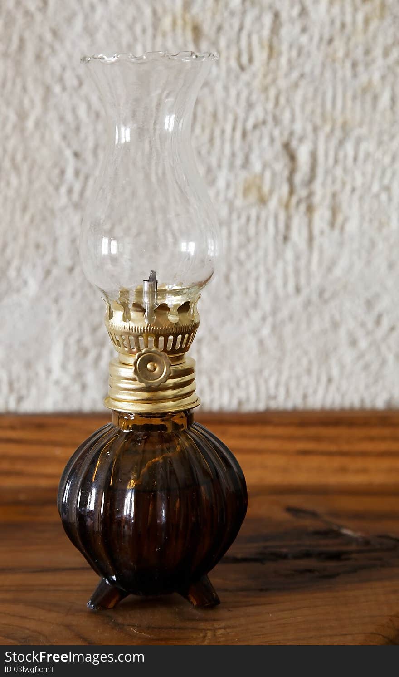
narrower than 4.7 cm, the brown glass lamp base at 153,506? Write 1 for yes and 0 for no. 0
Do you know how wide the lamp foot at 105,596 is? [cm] I'd say 1.1 cm.
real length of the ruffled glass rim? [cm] It's 4.8 cm long.
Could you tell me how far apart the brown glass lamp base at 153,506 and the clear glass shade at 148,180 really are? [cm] About 11.9 cm.
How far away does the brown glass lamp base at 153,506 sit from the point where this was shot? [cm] The brown glass lamp base at 153,506 sits about 41.2 cm away.
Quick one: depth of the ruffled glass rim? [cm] 40.5 cm, roughly.
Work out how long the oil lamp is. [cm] Estimated 19.7 cm.
